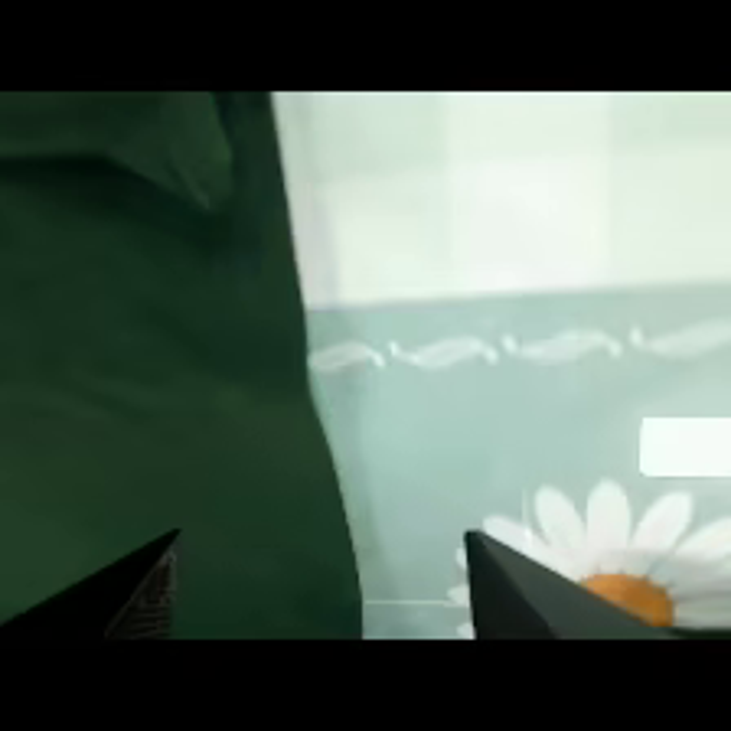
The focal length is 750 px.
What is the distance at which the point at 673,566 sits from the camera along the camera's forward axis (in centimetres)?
26.4

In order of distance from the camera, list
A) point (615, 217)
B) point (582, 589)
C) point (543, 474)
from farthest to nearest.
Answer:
point (543, 474) → point (615, 217) → point (582, 589)

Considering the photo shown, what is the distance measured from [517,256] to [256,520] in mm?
143

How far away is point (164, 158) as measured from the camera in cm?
22.0

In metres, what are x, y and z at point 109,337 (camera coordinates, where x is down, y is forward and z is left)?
(-0.024, 0.264, 0.073)

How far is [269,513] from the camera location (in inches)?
11.42

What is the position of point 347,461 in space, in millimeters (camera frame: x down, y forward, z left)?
(20, 274, -11)

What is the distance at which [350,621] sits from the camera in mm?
315

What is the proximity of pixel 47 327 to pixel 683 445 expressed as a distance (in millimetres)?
218

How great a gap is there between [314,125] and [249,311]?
63 mm

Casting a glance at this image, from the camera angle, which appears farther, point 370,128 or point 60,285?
point 60,285

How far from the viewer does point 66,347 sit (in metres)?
0.271

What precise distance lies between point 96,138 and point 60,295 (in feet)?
0.196

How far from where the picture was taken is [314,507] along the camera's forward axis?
0.286 metres

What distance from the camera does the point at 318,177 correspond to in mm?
216

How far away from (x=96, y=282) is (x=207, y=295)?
0.132ft

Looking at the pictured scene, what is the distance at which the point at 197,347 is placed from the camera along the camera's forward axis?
0.257 metres

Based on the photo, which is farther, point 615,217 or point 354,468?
point 354,468

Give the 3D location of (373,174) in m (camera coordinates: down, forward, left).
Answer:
(-0.066, 0.212, -0.016)

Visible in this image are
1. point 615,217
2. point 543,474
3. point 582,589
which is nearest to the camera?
point 582,589

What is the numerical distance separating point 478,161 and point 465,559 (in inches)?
5.97

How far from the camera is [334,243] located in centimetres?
22.6

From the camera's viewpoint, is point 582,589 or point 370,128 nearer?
point 582,589
